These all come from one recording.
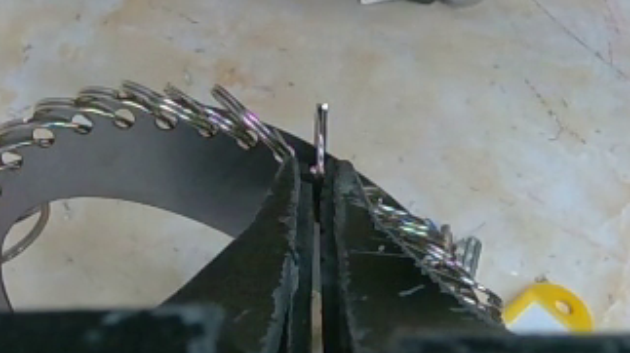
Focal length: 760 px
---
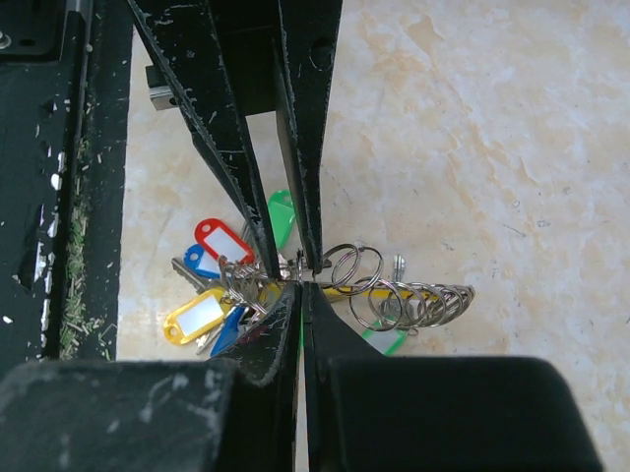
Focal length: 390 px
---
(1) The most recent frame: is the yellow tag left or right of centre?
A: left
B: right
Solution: A
